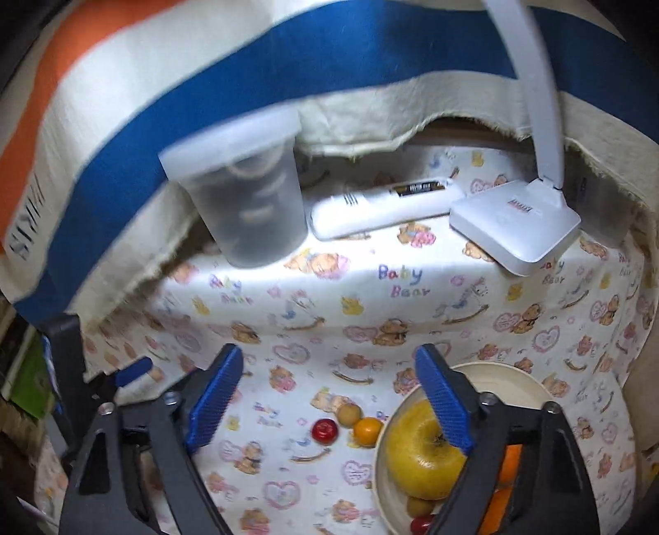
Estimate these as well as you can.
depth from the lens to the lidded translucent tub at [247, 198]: 151 mm.
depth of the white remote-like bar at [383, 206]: 191 mm.
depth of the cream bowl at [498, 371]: 201 mm.
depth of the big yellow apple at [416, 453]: 130 mm.
